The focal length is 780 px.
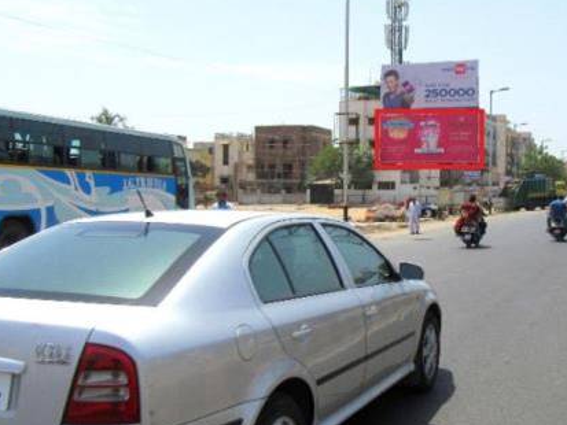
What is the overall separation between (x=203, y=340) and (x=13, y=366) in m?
0.71

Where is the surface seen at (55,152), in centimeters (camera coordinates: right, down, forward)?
(-479, -127, 1706)

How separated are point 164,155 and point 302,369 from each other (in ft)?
57.2

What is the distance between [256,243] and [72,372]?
1.23m

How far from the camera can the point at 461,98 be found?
55346 mm

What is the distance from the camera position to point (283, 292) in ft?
12.9

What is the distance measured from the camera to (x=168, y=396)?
3.02 meters

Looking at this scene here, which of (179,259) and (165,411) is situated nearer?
(165,411)

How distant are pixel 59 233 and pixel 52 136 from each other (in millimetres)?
13440

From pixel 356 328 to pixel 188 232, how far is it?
3.88ft

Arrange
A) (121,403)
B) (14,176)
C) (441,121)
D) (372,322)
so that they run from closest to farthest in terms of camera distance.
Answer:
(121,403) < (372,322) < (14,176) < (441,121)

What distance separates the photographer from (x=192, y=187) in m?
21.7

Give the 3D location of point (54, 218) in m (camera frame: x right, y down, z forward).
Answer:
(-4.77, 0.12, 16.89)

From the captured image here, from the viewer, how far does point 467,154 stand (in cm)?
5396

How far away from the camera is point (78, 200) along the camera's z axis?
1759 cm

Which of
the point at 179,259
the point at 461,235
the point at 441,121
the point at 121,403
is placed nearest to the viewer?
the point at 121,403

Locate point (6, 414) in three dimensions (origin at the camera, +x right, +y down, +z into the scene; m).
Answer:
(-1.02, 0.75, 3.02)

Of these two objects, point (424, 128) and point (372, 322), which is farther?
point (424, 128)

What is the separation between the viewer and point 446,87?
2204 inches

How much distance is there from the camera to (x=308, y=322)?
3897 mm

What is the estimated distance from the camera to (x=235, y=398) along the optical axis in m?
3.31

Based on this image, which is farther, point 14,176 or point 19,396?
point 14,176

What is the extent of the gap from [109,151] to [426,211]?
32763 mm
